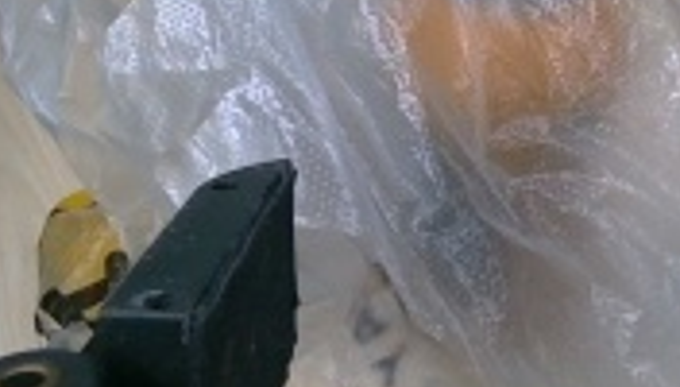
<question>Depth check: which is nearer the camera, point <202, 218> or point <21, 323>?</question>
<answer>Point <202, 218>.</answer>
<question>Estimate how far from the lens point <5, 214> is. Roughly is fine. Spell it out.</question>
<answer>Thirty-three centimetres.</answer>
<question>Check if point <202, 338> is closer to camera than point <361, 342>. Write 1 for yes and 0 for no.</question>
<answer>1</answer>
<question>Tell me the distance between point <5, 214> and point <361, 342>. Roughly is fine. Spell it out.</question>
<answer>Fifteen centimetres.</answer>
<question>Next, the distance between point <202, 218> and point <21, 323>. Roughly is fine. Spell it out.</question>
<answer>Twenty-four centimetres.</answer>
